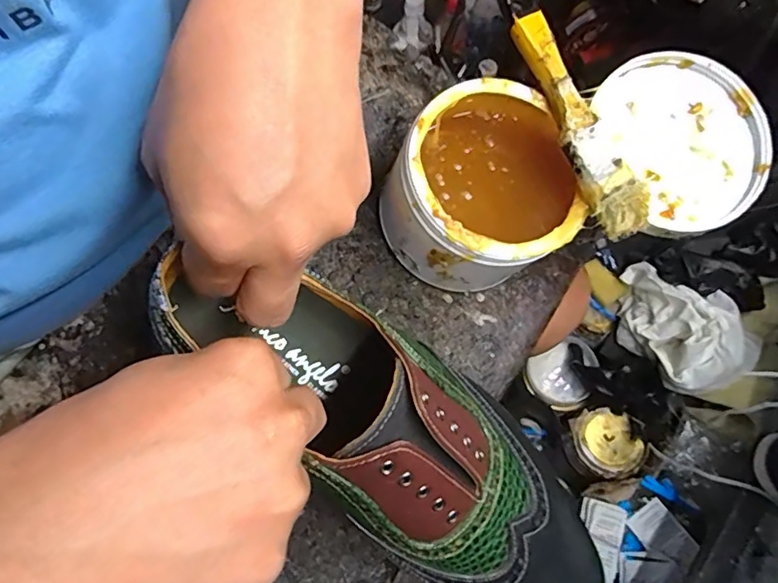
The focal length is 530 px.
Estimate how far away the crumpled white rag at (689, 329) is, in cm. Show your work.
Edges: (619, 308), (757, 363)
True size across the view ~ 18.8 cm
Size in pixels = sqrt((757 - 619)**2 + (363 - 308)**2) = 149 px
Distance = focal length * true size / size in pixels = 530 * 18.8 / 149 = 66.9 cm
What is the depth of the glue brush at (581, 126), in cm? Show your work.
Edges: (512, 21), (639, 230)
True size across the view ~ 13.5 cm
Size in pixels = sqrt((639 - 512)**2 + (230 - 21)**2) = 245 px
Distance = focal length * true size / size in pixels = 530 * 13.5 / 245 = 29.2 cm
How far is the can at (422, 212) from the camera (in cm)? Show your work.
Edges: (435, 97), (508, 280)
True size across the view ~ 11.8 cm
Size in pixels = sqrt((508 - 435)**2 + (280 - 97)**2) = 197 px
Distance = focal length * true size / size in pixels = 530 * 11.8 / 197 = 31.7 cm
